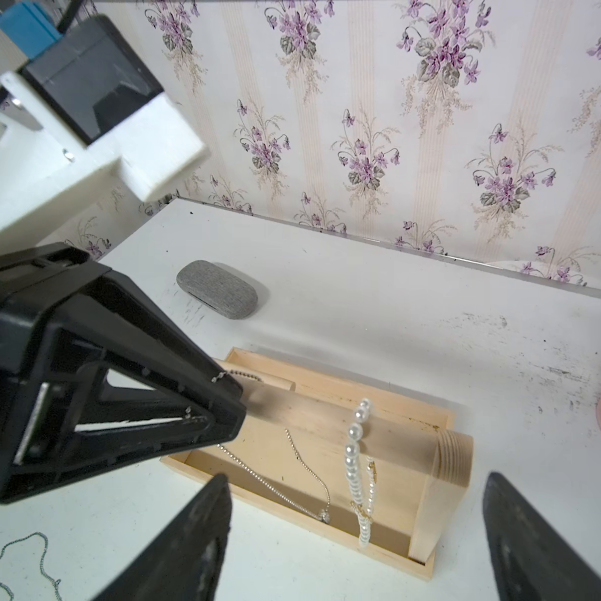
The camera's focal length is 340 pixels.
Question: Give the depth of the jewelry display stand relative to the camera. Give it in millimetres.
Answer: 180 mm

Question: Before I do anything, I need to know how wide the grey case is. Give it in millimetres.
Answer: 61 mm

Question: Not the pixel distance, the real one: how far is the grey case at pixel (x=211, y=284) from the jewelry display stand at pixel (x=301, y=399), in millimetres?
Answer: 429 mm

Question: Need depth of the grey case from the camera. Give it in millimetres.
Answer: 552 mm

